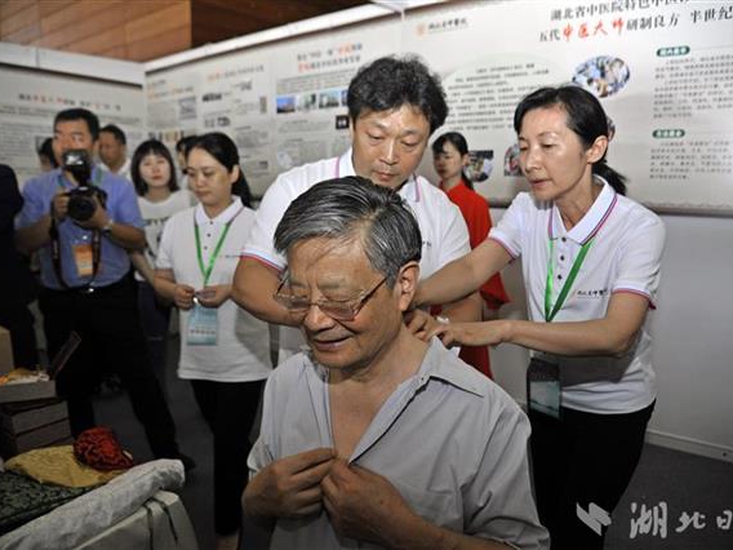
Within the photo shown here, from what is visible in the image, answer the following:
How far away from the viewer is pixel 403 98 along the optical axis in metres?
1.36

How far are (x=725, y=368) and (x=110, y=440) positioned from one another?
8.54ft

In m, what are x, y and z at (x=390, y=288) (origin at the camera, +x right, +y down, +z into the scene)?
(0.04, 0.02, 0.90)

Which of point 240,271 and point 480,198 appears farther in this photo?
point 480,198

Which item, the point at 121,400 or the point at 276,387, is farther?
the point at 121,400

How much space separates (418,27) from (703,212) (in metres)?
1.80

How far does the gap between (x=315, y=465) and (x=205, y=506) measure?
5.75ft

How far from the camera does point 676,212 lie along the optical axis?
2.49m

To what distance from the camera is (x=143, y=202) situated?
370 cm

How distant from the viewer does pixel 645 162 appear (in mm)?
2476

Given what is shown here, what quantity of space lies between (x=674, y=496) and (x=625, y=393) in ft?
4.51

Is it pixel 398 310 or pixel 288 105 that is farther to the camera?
pixel 288 105

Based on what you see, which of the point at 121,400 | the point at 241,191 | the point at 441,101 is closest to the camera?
the point at 441,101

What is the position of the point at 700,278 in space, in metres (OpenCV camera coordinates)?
(1.59, 0.02, 2.52)

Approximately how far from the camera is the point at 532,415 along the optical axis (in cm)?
154

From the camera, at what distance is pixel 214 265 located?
2215mm

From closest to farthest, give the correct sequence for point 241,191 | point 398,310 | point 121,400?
point 398,310 → point 241,191 → point 121,400

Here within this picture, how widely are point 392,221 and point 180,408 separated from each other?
119 inches

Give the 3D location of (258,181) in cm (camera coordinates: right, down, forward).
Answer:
(-81, -71, 409)

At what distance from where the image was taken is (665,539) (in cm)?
207

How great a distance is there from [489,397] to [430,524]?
0.23 meters

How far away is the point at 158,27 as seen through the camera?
12.2ft

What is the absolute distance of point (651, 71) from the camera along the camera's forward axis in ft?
7.74
